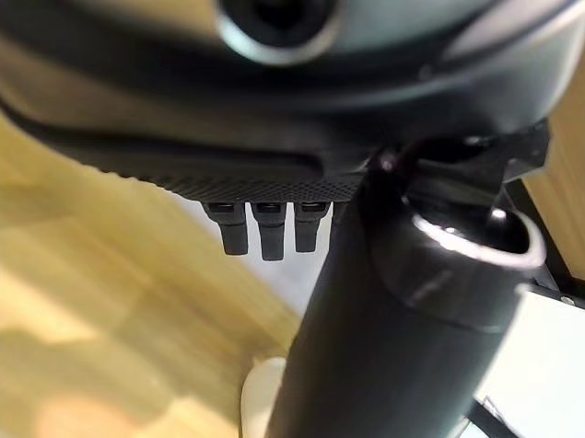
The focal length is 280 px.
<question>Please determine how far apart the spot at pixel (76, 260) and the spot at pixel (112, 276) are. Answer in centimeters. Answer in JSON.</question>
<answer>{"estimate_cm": 3.2}</answer>
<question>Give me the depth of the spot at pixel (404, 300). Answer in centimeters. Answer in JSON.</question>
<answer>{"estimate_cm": 5.1}</answer>
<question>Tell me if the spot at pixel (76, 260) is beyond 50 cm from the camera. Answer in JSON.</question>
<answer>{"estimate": false}</answer>
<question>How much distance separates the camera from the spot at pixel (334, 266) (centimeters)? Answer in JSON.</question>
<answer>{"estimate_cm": 6.2}</answer>
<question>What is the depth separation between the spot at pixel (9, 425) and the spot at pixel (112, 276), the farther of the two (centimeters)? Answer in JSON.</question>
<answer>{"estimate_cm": 14.8}</answer>
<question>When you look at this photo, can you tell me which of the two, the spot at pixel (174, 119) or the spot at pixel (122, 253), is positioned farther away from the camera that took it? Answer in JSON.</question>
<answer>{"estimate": "spot at pixel (122, 253)"}</answer>
